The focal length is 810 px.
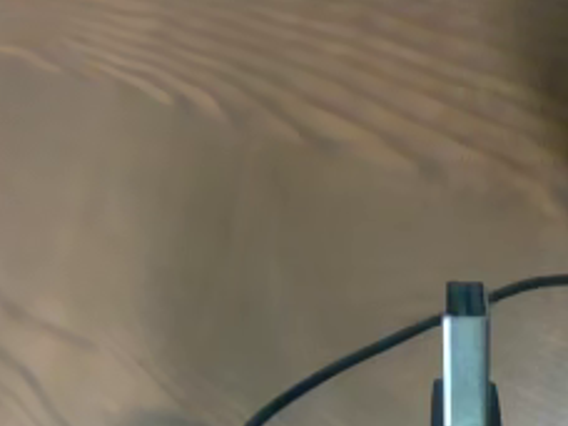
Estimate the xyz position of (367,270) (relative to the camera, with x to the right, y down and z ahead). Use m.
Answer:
(0.045, 0.030, 0.425)

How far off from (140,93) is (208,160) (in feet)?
0.33

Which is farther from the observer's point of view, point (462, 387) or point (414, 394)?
point (414, 394)

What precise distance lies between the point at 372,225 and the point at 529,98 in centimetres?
10.8

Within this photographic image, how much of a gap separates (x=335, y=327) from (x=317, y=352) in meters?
0.02

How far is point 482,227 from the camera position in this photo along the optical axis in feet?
1.23

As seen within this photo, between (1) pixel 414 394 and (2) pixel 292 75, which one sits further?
(2) pixel 292 75

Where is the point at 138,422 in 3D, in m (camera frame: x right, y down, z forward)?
(-0.095, 0.141, 0.562)

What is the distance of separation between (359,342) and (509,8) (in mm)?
183

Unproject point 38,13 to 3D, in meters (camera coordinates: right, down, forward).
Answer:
(-0.197, -0.163, 0.747)

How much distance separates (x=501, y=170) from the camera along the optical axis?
37.1 centimetres

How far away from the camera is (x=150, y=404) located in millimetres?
552

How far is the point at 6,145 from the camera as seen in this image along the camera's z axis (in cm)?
75.9

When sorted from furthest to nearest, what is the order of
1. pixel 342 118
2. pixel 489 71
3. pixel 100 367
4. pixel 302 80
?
pixel 100 367, pixel 302 80, pixel 342 118, pixel 489 71

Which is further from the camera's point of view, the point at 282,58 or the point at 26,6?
the point at 26,6

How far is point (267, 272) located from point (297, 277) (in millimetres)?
27

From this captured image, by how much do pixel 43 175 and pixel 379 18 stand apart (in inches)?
14.16

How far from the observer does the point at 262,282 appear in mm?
486

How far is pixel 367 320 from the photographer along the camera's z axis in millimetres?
420

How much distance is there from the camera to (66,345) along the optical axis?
64.3 cm

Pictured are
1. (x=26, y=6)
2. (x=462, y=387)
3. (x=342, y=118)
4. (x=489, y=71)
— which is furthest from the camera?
(x=26, y=6)

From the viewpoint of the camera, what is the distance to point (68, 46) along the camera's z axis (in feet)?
2.29

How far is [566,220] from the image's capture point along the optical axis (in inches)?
13.41
